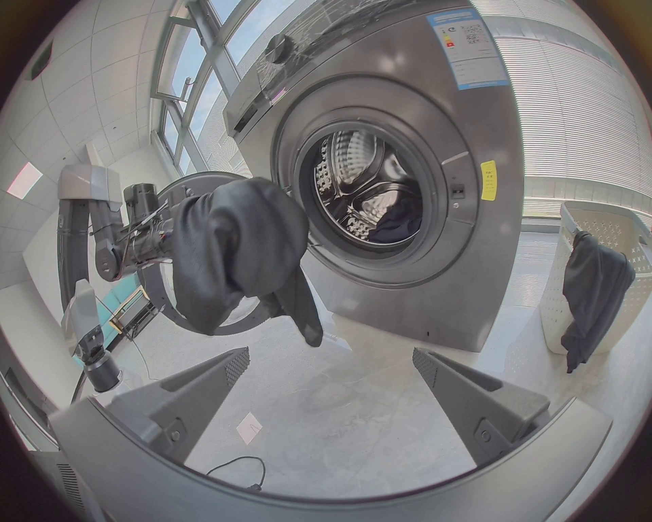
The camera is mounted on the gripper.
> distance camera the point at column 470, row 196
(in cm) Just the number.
20.0
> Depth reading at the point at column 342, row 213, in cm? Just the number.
66.6
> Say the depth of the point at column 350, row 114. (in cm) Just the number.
22.9
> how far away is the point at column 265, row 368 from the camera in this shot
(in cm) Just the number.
63.3
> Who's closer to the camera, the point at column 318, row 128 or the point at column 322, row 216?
point at column 318, row 128
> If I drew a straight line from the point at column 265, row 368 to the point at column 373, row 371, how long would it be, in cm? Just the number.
43.8
